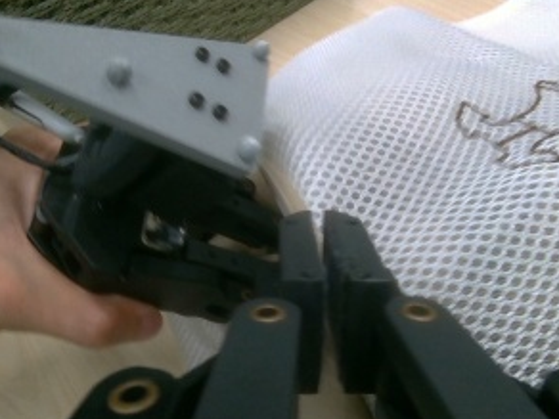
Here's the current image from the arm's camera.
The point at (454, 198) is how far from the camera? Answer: approximately 15.7 centimeters
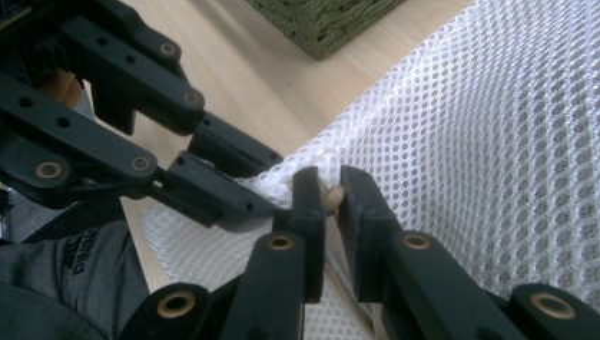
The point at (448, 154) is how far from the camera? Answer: approximately 13.4 centimeters
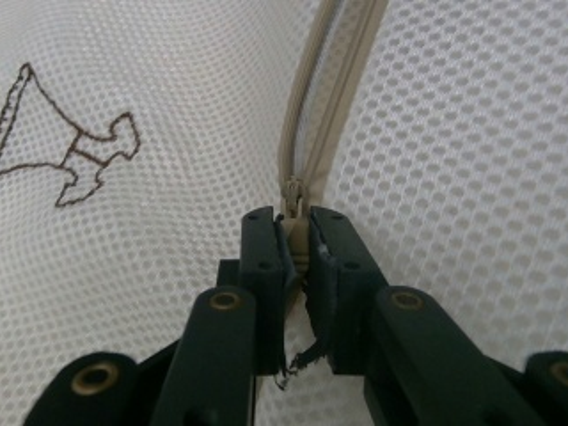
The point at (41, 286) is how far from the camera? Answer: approximately 14.1 centimeters
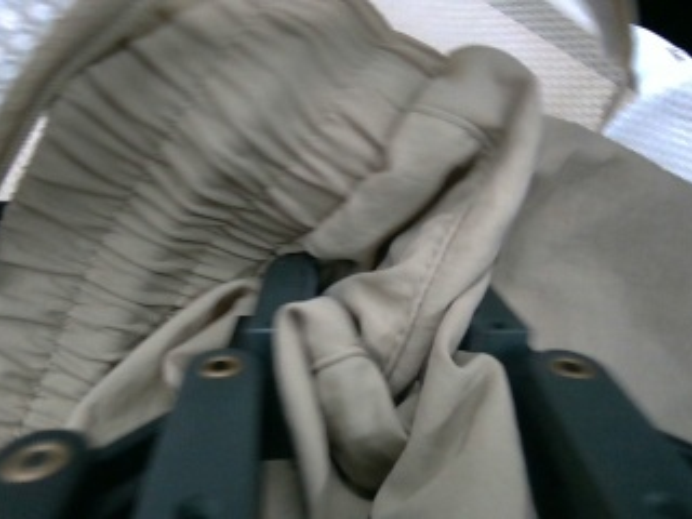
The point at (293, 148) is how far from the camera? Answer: approximately 8.5 centimeters
